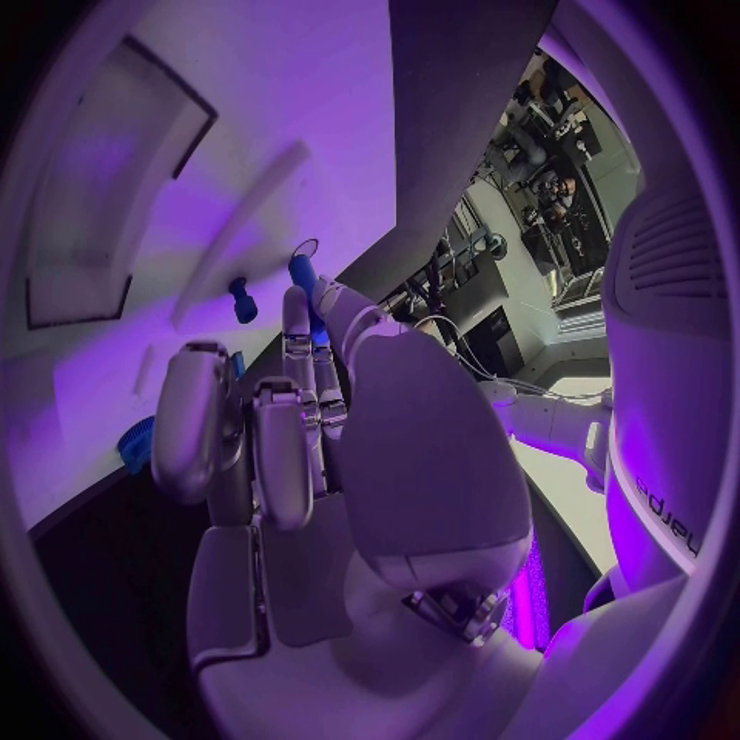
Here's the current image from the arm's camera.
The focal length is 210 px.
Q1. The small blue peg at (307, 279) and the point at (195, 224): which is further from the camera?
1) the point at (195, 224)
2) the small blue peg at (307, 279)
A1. 2) the small blue peg at (307, 279)

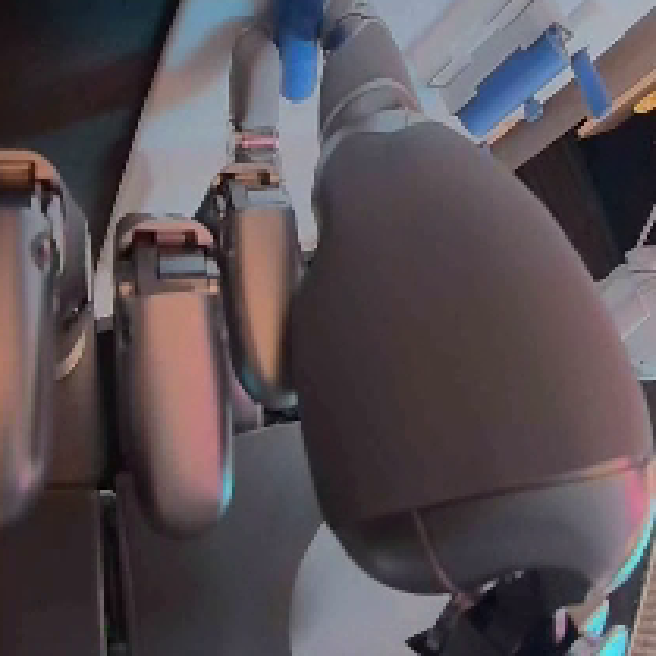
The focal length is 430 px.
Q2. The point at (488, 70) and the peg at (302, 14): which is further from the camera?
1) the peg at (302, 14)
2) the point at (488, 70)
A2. 2) the point at (488, 70)

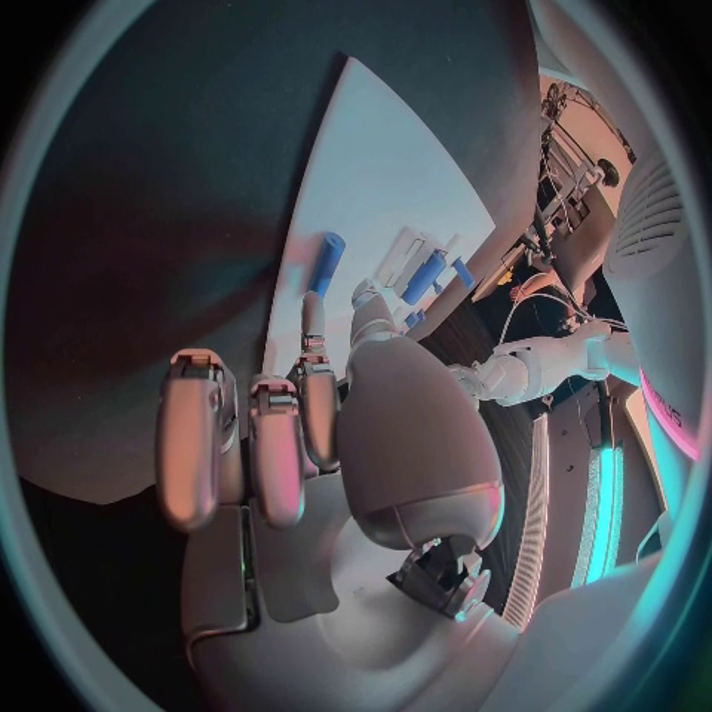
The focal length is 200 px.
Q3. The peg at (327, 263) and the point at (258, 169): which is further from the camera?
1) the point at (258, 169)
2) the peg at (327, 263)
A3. 2) the peg at (327, 263)

